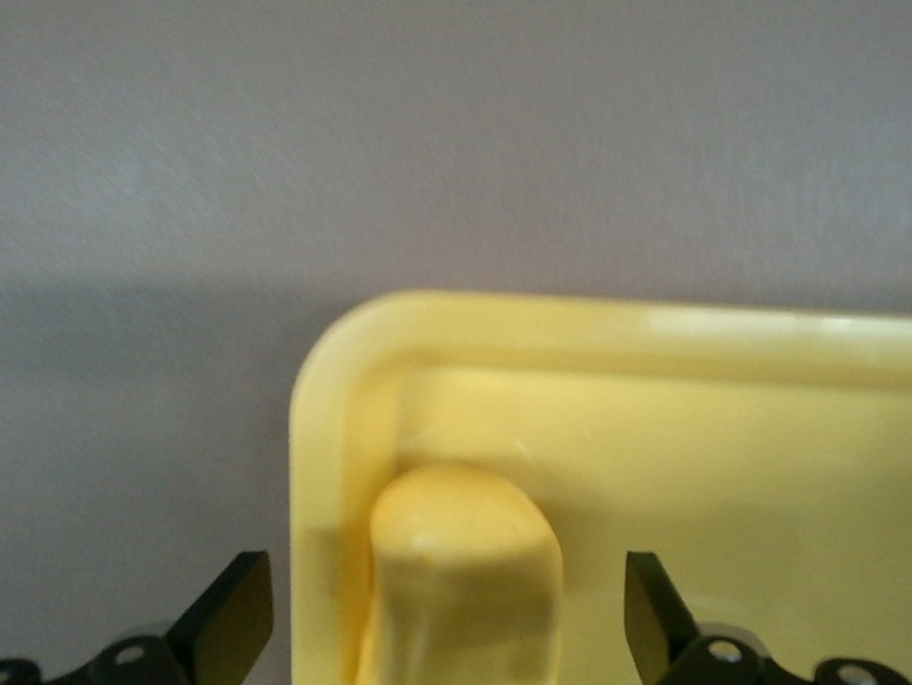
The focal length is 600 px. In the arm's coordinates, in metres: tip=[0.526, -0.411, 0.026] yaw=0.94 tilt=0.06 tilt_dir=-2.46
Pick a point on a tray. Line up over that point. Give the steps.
Tray: pixel (784, 451)
Going straight down, the gripper lands at: (450, 591)
Gap right in the image: about 0.099 m
Gap up in the image: about 0.032 m
Image right, in the arm's axes = (cos(yaw), sin(yaw)) = (cos(0.94), sin(0.94)) = (0.590, 0.808)
Image up, in the arm's axes = (-sin(yaw), cos(yaw)) = (-0.808, 0.590)
Move = gap right * image right + gap up * image up = 0.099 * (0.590, 0.808) + 0.032 * (-0.808, 0.590) = (0.033, 0.099) m
Goal = tip + move = (0.526, -0.411) + (0.033, 0.099) = (0.559, -0.312) m
Length of the move = sqrt(0.033^2 + 0.099^2) = 0.104 m
Already lined up (within 0.02 m)? 0.104 >= 0.02, so no
